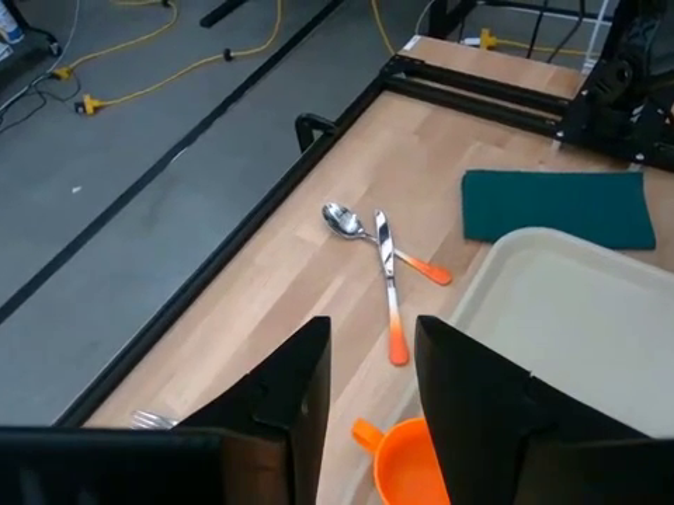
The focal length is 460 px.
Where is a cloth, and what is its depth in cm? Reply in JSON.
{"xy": [584, 204], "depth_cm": 61.7}
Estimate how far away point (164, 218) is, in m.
1.967
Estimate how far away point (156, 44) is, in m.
2.852
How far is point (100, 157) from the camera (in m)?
2.271
